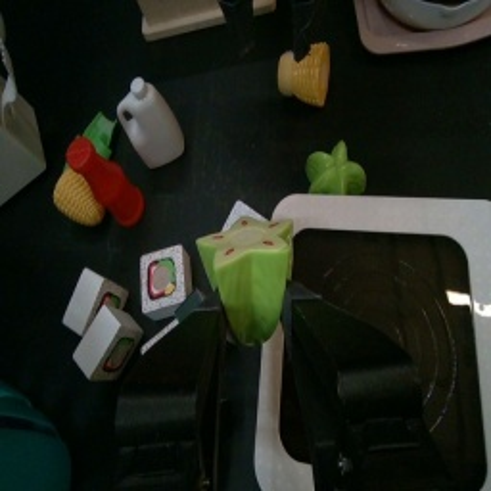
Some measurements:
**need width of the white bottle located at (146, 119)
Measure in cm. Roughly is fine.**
4

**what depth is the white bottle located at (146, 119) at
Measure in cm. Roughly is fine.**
23

